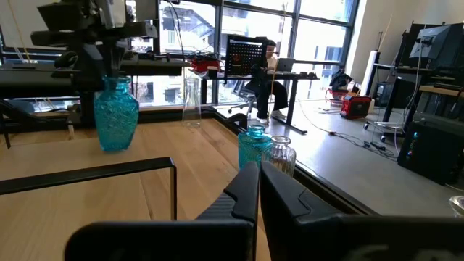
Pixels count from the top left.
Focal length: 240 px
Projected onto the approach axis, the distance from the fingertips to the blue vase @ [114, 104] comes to 29.6 cm.
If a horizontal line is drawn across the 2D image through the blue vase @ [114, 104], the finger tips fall below it.
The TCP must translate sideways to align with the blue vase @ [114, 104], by 22.0 cm to the left.
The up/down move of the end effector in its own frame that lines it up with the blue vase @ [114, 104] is 4.1 cm down.
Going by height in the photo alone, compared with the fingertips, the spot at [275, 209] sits lower.
